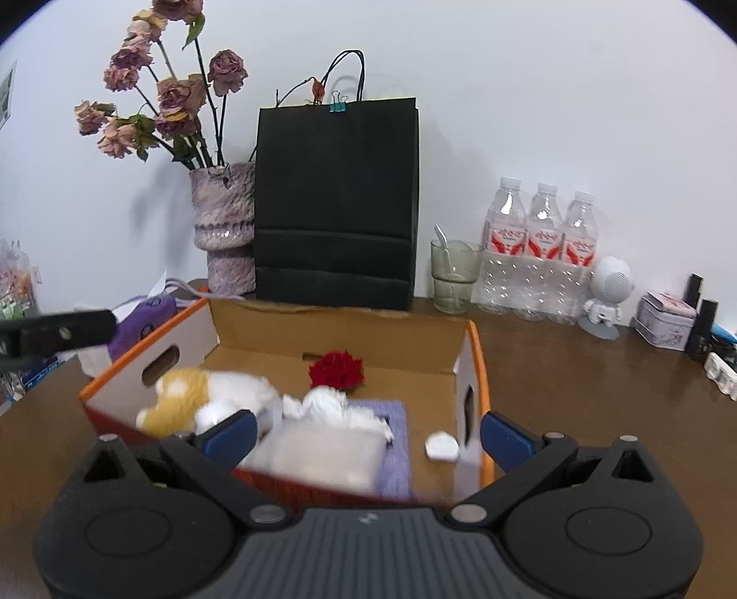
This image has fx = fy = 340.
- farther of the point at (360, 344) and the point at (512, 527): The point at (360, 344).
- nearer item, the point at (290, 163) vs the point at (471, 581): The point at (471, 581).
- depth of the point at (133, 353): 282 mm.
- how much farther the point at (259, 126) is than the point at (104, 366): 119 mm.
